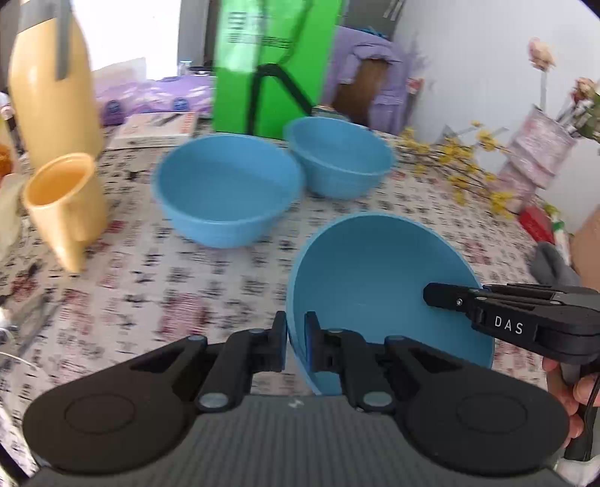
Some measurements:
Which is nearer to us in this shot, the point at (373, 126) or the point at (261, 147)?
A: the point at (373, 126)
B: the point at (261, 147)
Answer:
B
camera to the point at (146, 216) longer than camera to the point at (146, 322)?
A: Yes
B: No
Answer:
A
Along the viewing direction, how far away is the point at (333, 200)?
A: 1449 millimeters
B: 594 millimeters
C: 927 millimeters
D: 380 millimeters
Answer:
D
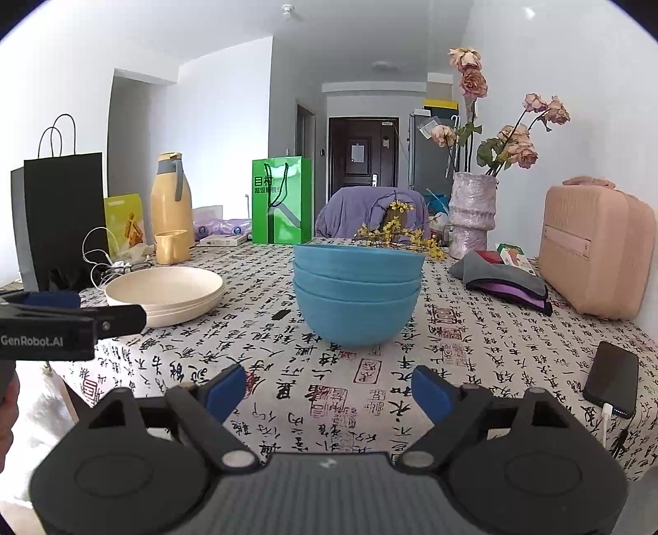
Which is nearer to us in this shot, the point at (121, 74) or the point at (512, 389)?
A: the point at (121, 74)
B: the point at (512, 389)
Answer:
B
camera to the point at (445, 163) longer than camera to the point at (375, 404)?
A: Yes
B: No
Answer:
A
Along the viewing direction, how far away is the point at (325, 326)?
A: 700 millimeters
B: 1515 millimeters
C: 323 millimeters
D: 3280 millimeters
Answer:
C
